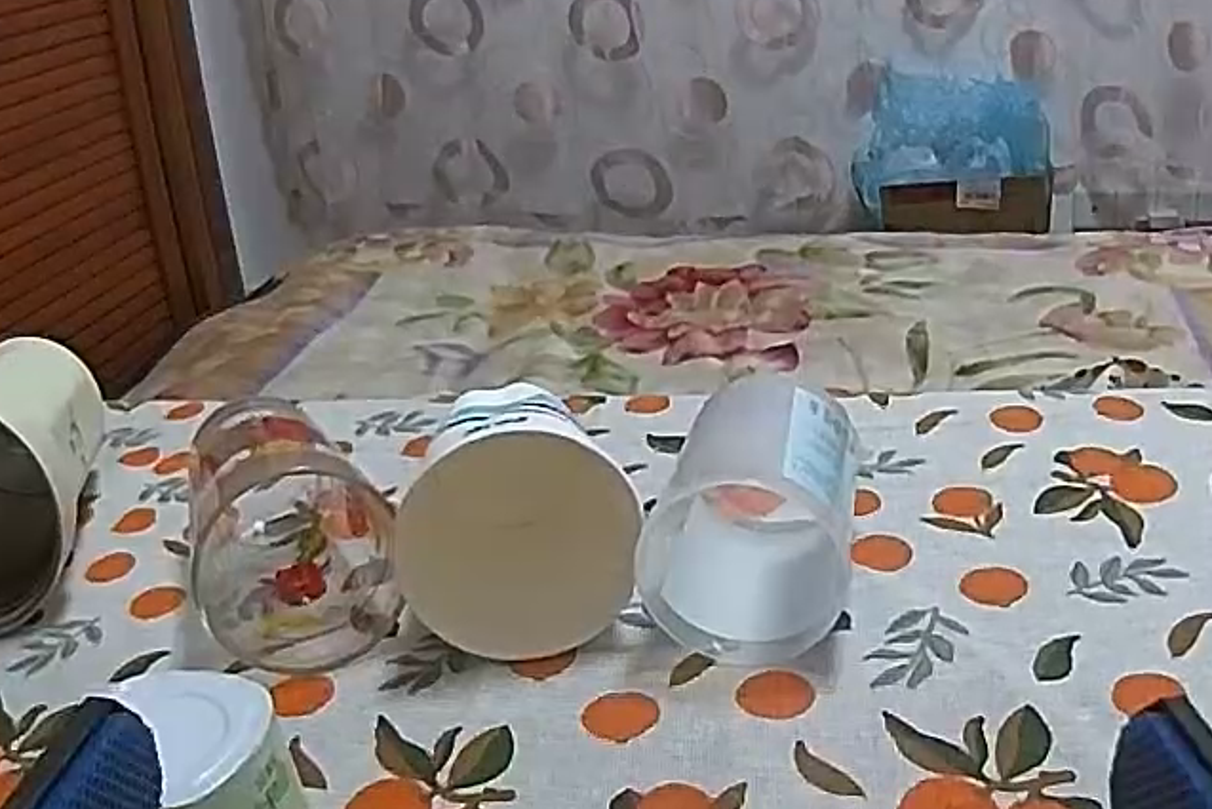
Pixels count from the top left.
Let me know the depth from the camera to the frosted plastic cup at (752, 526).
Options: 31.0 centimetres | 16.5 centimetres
31.0 centimetres
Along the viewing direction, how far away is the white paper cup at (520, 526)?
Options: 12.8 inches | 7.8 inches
12.8 inches
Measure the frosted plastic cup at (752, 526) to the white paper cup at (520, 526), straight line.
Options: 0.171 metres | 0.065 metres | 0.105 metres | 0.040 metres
0.065 metres
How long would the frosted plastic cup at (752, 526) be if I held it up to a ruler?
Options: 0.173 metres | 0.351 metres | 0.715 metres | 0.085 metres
0.085 metres
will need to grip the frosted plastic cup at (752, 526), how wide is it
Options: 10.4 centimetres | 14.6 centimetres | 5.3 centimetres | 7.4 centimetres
5.3 centimetres
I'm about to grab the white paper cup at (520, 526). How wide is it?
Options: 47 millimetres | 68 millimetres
68 millimetres
